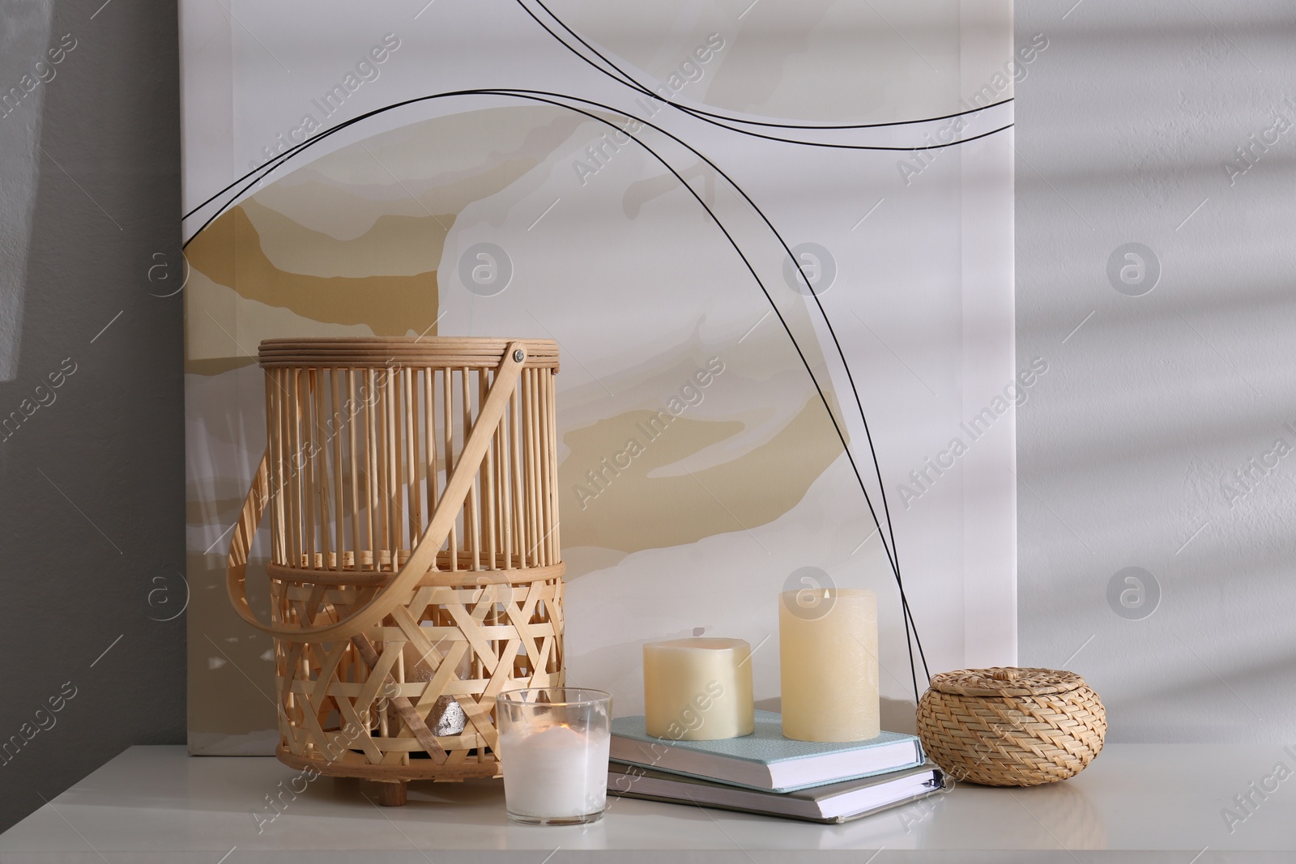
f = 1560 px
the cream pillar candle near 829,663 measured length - 94 millimetres
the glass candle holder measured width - 63 millimetres
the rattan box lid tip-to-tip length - 97 millimetres
